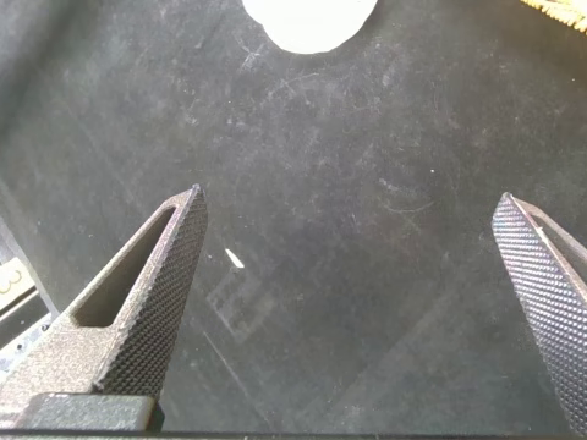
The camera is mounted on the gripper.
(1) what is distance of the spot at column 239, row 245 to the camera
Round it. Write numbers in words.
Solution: Thirty-two centimetres
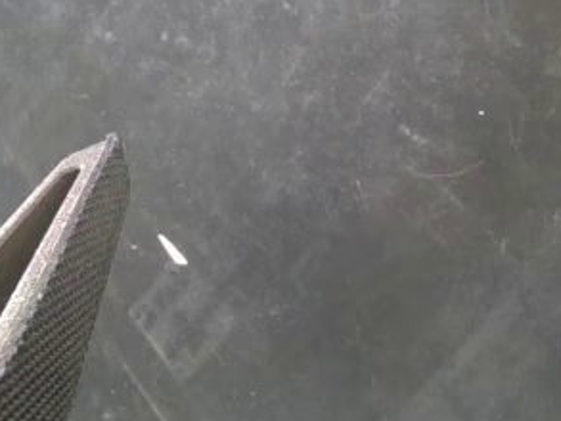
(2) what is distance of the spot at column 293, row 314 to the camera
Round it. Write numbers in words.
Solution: Twenty-nine centimetres
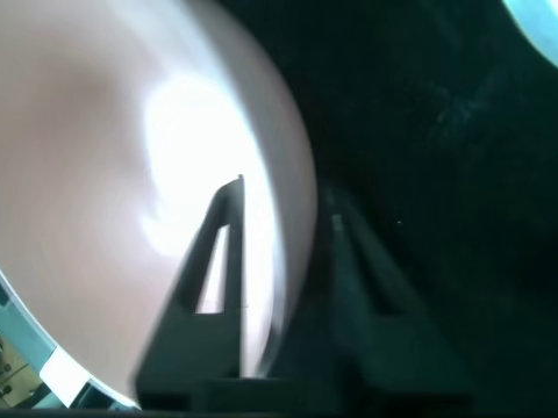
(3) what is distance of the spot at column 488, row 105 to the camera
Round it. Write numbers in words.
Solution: Eleven centimetres
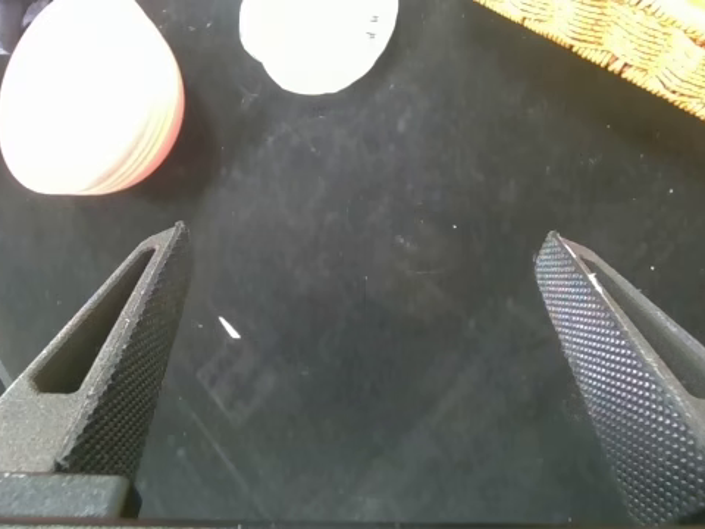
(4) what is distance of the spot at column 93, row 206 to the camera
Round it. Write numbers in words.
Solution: Thirty-nine centimetres
